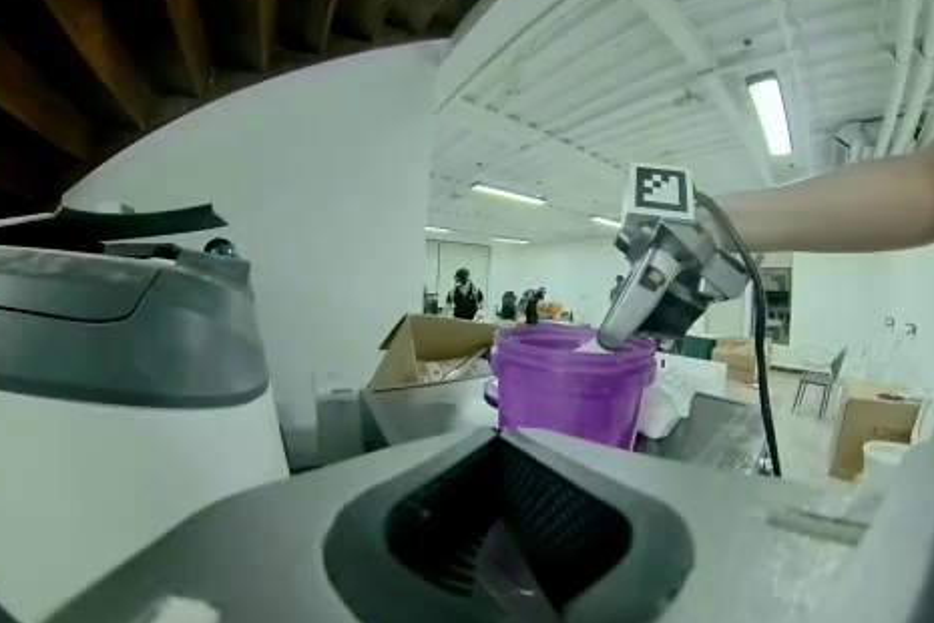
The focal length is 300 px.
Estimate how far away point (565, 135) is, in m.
2.843
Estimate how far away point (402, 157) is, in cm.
148.2
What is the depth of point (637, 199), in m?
0.273
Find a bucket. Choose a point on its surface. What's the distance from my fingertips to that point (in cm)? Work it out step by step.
Where the fingertips would meet: at (511, 417), depth ≈ 11.0 cm
Bucket: at (553, 388), depth ≈ 23.7 cm
Forward = object depth − fingertip depth = 23.7 − 11.0 = 12.7 cm
Right of the fingertips ≈ 4.3 cm
Down from the fingertips ≈ 3.8 cm
Total distance = √(forward² + right² + down²) = √(12.7² + 4.3² + 3.8²) = 13.9 cm
